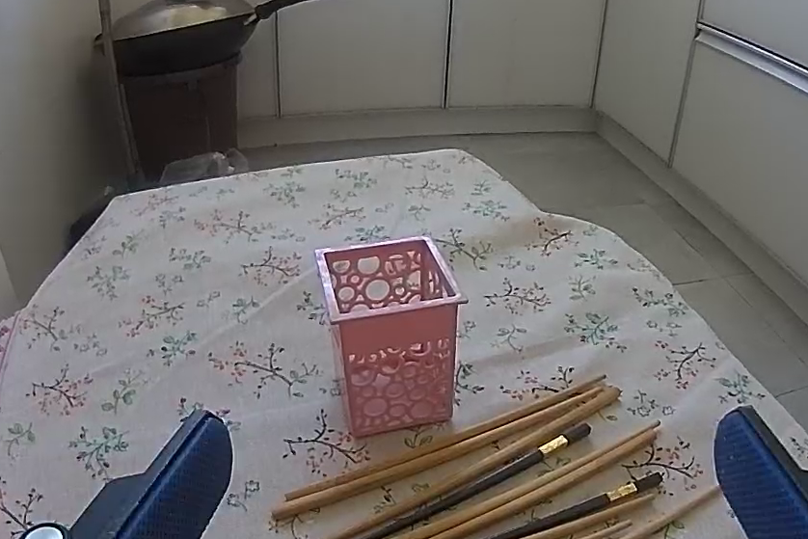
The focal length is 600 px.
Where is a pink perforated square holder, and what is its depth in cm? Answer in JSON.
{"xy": [393, 336], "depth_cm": 32.9}
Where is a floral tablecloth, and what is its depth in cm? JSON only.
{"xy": [170, 297], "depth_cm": 46.2}
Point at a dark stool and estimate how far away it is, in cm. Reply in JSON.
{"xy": [185, 122], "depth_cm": 100.1}
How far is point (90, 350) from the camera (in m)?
0.396
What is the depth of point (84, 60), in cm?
95.1
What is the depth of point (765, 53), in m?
0.903
